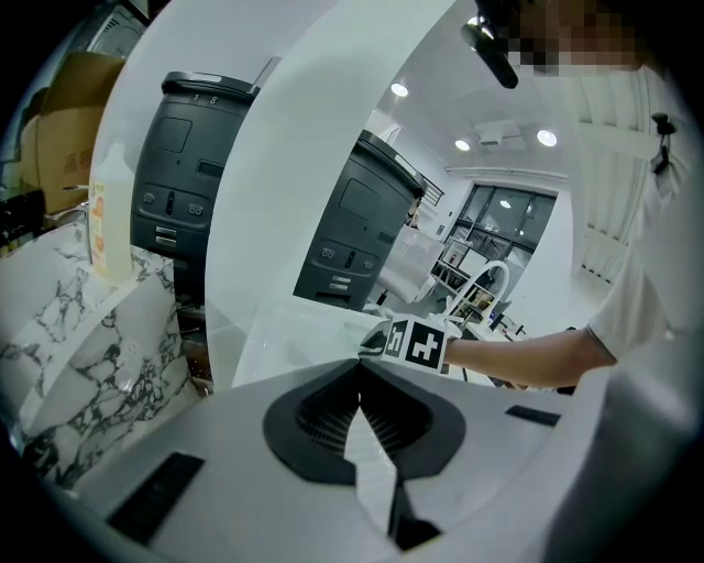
Guess how far the spot at <364, 298> is from the lens.
1: 95.4 centimetres
2: 454.2 centimetres
3: 208.2 centimetres
-> 1
Measured from the camera, is the spot at <356, 333> farther than the spot at <440, 353>?
1: No
2: Yes
-> 2
Of the spot at <356, 175> and the spot at <321, 317>, which one is farther from the camera?
1: the spot at <356, 175>
2: the spot at <321, 317>
-> 1
Of the spot at <417, 354> and the spot at <238, 328>, which sits deeper in the scene?
1: the spot at <238, 328>
2: the spot at <417, 354>
-> 1
Please estimate how far the spot at <238, 328> lies from the spot at <321, 317>.
1: 43.9 centimetres
2: 24.1 centimetres
-> 2
In three-dimensional space, how far apart are the spot at <440, 353> and the spot at <356, 333>?
1: 23.3 centimetres
2: 10.8 centimetres
3: 108.7 centimetres
4: 50.3 centimetres
-> 1
